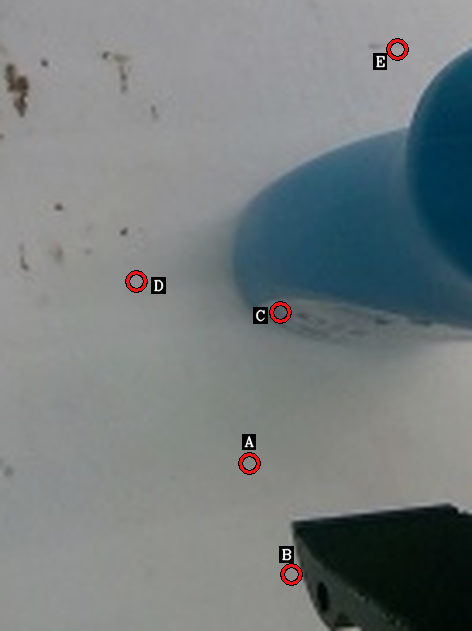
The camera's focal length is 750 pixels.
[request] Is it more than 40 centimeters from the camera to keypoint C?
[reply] No
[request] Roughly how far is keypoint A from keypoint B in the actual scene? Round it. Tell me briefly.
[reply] It comes to 4 centimeters.
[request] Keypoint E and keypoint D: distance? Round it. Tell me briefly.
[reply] It comes to 13 centimeters.
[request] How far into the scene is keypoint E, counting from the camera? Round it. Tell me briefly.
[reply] Roughly 27 centimeters.
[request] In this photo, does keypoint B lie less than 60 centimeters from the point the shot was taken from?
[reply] Yes
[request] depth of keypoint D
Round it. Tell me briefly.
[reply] Depth: 25 centimeters.
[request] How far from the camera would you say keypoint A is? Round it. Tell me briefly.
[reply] About 25 centimeters.
